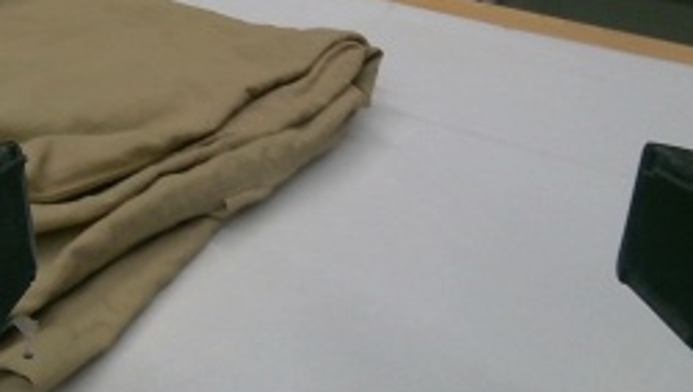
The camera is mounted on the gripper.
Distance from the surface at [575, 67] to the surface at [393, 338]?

My estimate is 24.7 cm.

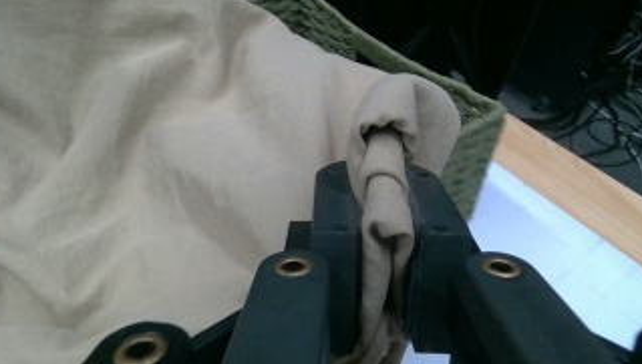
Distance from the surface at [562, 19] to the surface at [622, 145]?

My estimate is 48.7 cm.

